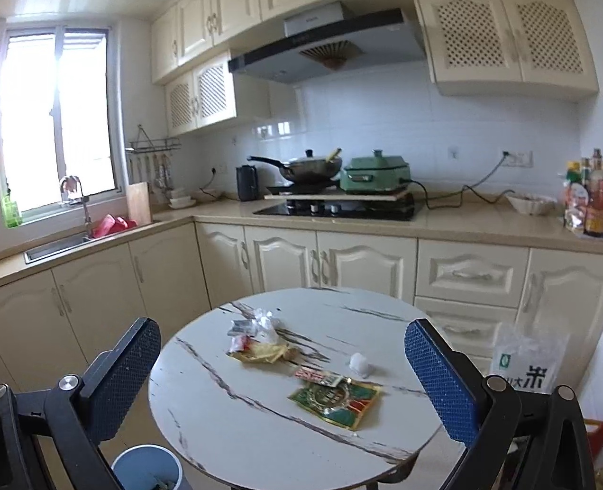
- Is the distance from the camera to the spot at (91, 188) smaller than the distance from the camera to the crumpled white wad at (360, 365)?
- No
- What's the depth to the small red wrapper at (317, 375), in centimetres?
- The depth is 43.2 cm.
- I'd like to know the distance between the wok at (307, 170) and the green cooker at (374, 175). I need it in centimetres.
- I'd say 35.2 cm.
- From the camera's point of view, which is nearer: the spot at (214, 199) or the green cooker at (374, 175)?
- I'd say the green cooker at (374, 175).
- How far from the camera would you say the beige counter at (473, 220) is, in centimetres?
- 93.9 cm.
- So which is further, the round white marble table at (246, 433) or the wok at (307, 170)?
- The wok is the more distant one.
